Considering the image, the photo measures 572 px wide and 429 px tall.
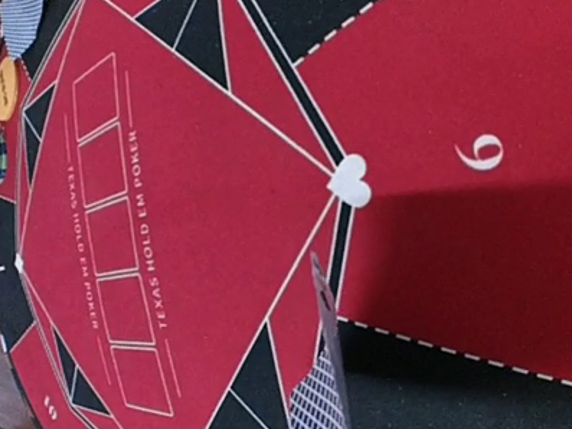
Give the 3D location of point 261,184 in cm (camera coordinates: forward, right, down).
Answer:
(17.6, -0.9, -1.1)

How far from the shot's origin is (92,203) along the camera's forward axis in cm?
25.1

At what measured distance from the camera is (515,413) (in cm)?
12.4

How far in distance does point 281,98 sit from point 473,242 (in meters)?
0.082

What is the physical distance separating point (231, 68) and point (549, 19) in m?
0.115

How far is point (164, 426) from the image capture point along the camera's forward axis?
23.2 cm

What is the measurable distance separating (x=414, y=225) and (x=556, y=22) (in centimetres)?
7.2

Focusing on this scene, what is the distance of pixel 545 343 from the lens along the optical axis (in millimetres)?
118

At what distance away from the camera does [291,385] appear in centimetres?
17.5

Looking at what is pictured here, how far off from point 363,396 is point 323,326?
0.029 metres

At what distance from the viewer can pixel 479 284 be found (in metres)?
0.129

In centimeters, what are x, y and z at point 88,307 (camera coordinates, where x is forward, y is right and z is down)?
(26.6, -11.5, 5.2)

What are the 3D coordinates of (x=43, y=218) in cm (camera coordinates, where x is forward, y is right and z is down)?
(29.5, -15.9, 0.1)

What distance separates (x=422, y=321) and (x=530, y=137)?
0.063 m

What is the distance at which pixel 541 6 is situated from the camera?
11.2 cm

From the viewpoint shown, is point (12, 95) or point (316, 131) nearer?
point (316, 131)

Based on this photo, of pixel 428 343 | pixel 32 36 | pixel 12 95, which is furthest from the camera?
pixel 12 95

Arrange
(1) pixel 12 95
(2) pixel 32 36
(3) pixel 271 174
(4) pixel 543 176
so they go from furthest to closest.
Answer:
1. (1) pixel 12 95
2. (2) pixel 32 36
3. (3) pixel 271 174
4. (4) pixel 543 176

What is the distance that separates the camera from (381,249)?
14.8 centimetres

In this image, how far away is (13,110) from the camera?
32.1 centimetres

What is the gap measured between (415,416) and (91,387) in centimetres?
21.5

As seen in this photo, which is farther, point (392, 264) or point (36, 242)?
point (36, 242)

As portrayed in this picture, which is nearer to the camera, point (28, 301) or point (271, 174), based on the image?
point (271, 174)
